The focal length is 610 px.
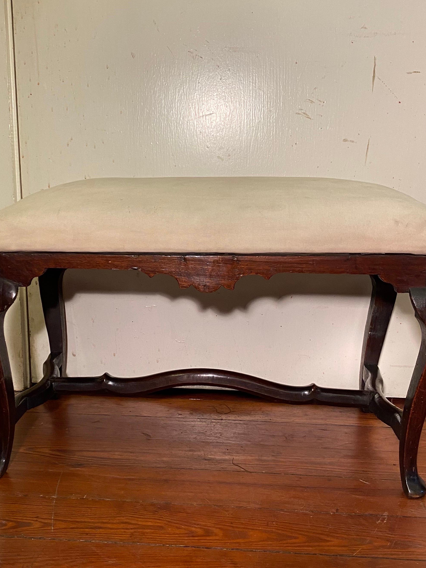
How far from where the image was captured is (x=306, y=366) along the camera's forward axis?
158 cm

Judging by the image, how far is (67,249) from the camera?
103 centimetres

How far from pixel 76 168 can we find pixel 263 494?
90 centimetres

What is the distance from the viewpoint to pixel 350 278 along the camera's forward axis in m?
1.54

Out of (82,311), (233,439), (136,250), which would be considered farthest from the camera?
(82,311)

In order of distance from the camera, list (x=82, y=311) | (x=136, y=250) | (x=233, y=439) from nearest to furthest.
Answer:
(x=136, y=250)
(x=233, y=439)
(x=82, y=311)

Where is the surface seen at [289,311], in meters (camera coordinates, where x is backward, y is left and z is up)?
(-1.56, -0.19, -0.07)

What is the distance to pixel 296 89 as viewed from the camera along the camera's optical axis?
1.47 m

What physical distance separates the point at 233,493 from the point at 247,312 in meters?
0.56

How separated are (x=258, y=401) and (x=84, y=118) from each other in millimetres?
821

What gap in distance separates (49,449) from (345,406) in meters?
0.71

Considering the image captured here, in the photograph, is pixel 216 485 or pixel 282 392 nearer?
pixel 216 485

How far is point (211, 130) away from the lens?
1499 mm

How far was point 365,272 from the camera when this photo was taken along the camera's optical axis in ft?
3.45

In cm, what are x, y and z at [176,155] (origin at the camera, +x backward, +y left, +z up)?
(-151, 9, 31)

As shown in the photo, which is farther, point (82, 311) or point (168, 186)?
point (82, 311)

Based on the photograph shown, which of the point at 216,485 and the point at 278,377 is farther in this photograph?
the point at 278,377

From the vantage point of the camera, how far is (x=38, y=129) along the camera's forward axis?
4.96ft

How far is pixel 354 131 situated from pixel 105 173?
0.60 metres

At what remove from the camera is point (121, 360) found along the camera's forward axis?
63.0 inches

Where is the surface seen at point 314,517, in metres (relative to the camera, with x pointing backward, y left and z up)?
(-1.03, -0.17, -0.40)

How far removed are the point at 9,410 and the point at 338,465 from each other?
657 millimetres

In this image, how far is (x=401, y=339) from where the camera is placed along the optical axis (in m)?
1.56
